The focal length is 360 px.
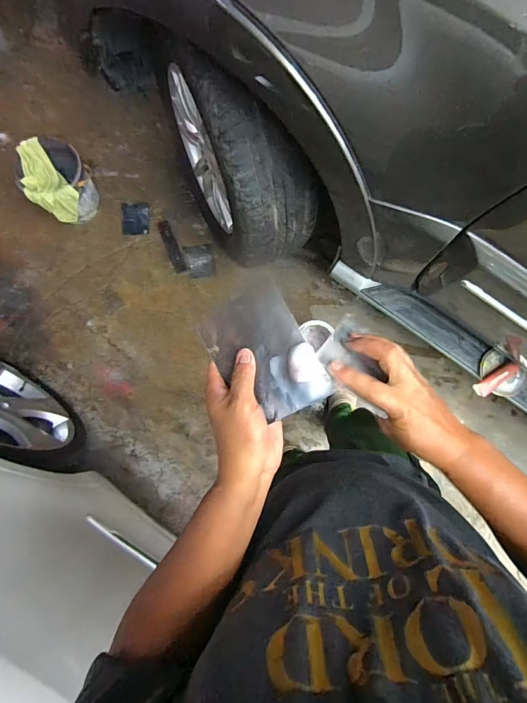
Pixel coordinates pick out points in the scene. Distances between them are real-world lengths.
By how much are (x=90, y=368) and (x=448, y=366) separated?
1487 mm

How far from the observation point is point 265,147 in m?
0.856

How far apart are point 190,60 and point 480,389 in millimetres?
1190

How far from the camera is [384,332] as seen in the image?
1600mm

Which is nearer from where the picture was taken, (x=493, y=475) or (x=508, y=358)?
(x=493, y=475)

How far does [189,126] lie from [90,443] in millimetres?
1209

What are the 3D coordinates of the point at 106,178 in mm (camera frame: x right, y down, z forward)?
(-669, -734, 1521)

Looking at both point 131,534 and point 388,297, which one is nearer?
point 131,534

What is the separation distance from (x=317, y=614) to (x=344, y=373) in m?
0.202

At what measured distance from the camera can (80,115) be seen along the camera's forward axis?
156.7 centimetres

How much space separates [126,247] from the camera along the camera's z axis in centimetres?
151.8

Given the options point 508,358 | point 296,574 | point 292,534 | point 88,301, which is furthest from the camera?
point 88,301

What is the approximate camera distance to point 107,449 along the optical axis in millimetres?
1422

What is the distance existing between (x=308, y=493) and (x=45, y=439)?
97.3cm

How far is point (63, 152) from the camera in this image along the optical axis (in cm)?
130.9

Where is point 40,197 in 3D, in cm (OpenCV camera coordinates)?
(-77.0, -53.4, 123.8)

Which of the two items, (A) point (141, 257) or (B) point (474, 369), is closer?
(B) point (474, 369)

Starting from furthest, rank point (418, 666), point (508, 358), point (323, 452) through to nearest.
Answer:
point (508, 358)
point (323, 452)
point (418, 666)

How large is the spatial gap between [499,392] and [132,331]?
1.362m

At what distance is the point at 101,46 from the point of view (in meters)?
1.066

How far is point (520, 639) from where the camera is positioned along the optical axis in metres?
0.224

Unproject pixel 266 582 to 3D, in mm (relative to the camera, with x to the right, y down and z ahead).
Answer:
(3, 204, 316)

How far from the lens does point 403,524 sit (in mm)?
342
